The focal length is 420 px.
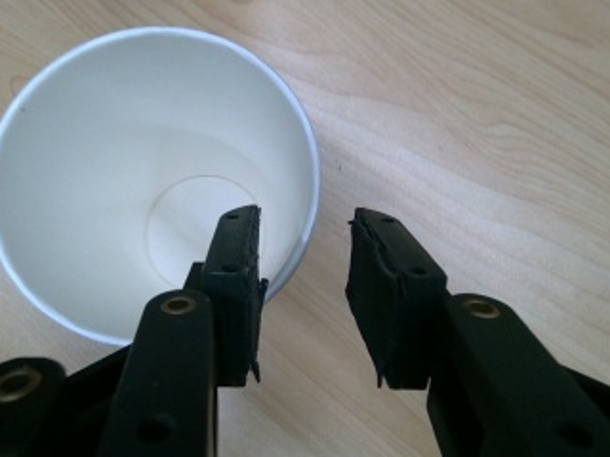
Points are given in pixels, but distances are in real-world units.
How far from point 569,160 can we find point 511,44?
7.3 centimetres

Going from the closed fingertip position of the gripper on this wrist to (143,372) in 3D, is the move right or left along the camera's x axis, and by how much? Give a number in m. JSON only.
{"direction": "left", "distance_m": 0.022}

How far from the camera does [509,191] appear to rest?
23.2 cm

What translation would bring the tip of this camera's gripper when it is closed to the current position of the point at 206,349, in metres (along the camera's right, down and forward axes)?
(-0.014, 0.012, -0.052)

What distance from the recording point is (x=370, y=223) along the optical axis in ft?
0.332

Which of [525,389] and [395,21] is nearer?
[525,389]

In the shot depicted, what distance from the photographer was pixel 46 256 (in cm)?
13.0

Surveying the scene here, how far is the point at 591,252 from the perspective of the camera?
231mm

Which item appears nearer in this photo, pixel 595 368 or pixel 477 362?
pixel 477 362

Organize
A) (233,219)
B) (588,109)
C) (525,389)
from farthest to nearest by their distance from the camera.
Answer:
1. (588,109)
2. (233,219)
3. (525,389)

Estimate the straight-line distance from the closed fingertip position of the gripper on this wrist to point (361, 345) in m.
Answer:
0.119

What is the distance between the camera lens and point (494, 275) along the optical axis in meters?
0.225

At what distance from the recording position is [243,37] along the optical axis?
23.3 centimetres

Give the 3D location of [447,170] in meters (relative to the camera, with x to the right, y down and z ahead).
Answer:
(0.076, -0.032, 0.231)

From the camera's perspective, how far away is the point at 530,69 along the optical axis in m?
0.244

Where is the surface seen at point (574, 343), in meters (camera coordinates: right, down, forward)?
(0.138, 0.059, 0.224)

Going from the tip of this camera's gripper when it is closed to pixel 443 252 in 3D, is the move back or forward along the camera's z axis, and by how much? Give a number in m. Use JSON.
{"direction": "forward", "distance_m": 0.112}

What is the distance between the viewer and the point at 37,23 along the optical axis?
22.4cm

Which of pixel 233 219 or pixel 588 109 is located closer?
pixel 233 219

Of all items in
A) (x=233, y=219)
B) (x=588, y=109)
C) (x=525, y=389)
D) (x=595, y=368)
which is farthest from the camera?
(x=588, y=109)

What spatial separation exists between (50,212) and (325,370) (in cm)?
14.6

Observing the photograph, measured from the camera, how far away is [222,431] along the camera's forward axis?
202mm

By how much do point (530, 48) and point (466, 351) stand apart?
242 millimetres

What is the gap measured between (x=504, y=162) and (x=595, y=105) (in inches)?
2.51

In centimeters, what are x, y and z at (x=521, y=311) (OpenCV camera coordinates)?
(11.2, 4.3, 22.4)

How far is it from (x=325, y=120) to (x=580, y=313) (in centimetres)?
16.8
